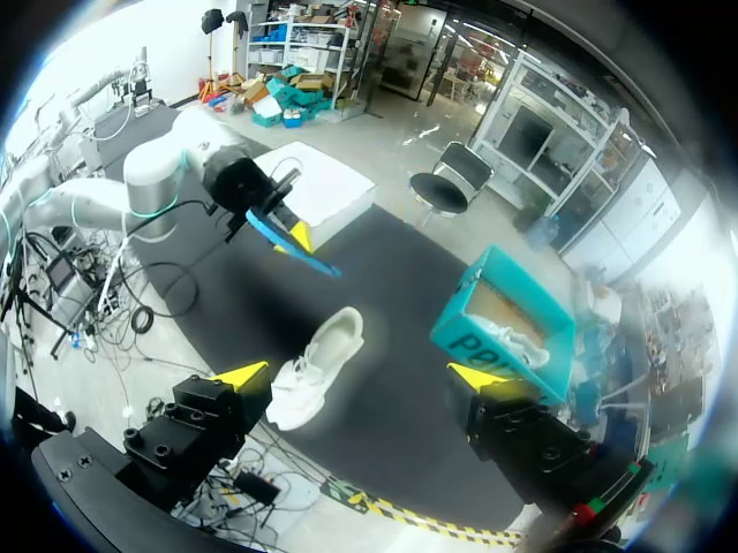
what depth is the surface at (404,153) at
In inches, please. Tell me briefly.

The distance from the camera to the surface at (404,153) is 103.0 inches.

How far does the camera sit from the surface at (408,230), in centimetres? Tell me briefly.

In this image, the depth of the surface at (408,230) is roughly 77.8 centimetres.

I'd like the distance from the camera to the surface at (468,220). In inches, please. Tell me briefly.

Along the camera's viewing axis, the surface at (468,220) is 84.7 inches out.

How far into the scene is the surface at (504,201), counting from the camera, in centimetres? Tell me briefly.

From the viewpoint of this photo, the surface at (504,201) is 257.5 centimetres away.

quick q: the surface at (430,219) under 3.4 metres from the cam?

yes

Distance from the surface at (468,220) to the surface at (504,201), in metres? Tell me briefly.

The surface at (504,201) and the surface at (468,220) sit about 0.967 metres from each other.

